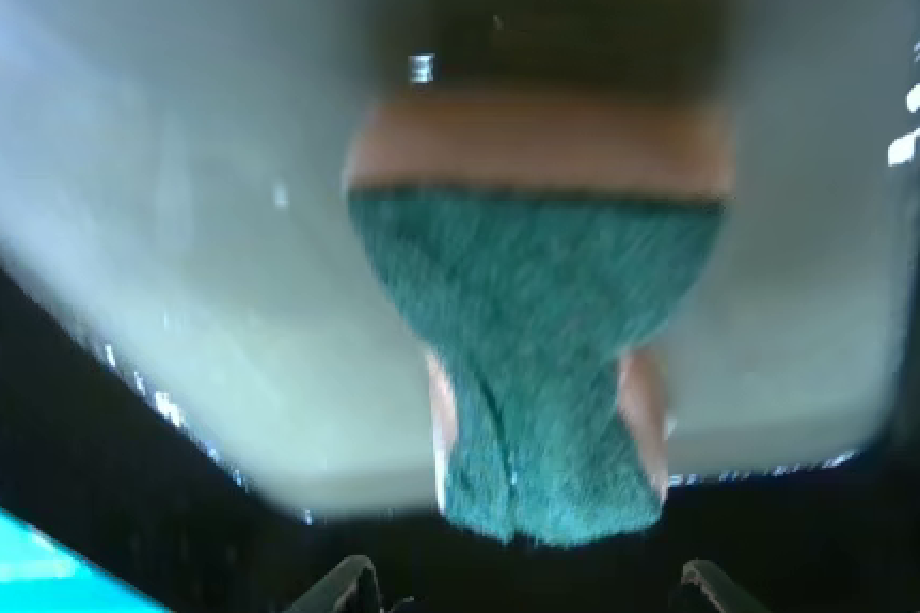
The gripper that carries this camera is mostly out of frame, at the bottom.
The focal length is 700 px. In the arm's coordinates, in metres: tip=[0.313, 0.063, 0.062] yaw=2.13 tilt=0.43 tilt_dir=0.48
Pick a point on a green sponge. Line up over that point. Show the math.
Green sponge: pixel (538, 283)
Spot straight below the gripper: (533, 400)
Offset right in the picture: about 0.000 m
Offset up in the picture: about 0.027 m
Picture right, in the arm's axes = (cos(yaw), sin(yaw)) = (cos(2.13), sin(2.13)) = (-0.531, 0.848)
Picture up, in the arm's axes = (-sin(yaw), cos(yaw)) = (-0.848, -0.531)
Move = offset right * picture right + offset up * picture up = 0.000 * (-0.531, 0.848) + 0.027 * (-0.848, -0.531) = (-0.023, -0.014) m
Target = tip + move = (0.313, 0.063) + (-0.023, -0.014) = (0.290, 0.049) m
Distance to move = sqrt((-0.023)^2 + (-0.014)^2) = 0.027 m
Lined up before moving (within 0.02 m)? 0.027 >= 0.02, so no
